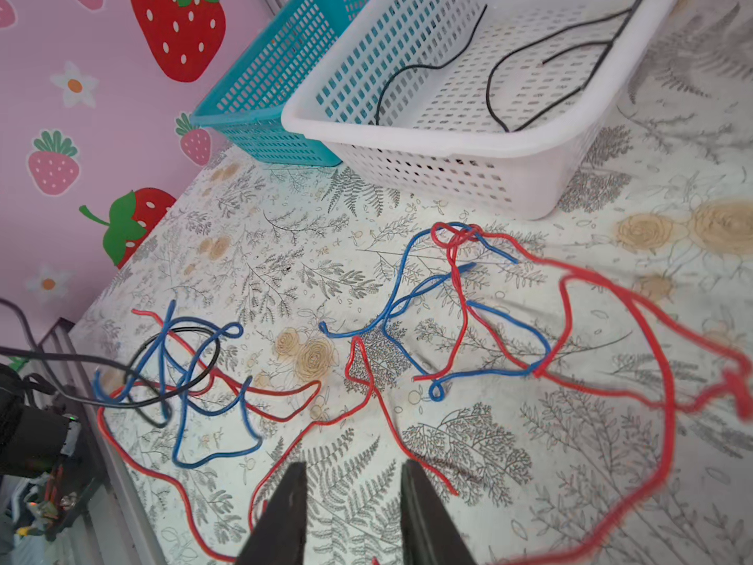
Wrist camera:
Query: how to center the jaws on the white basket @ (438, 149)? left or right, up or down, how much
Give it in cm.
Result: Right 5.0 centimetres, up 6.0 centimetres
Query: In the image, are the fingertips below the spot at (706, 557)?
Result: No
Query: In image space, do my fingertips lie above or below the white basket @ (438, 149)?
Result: Below
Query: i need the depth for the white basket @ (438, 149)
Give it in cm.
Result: 19.9 centimetres
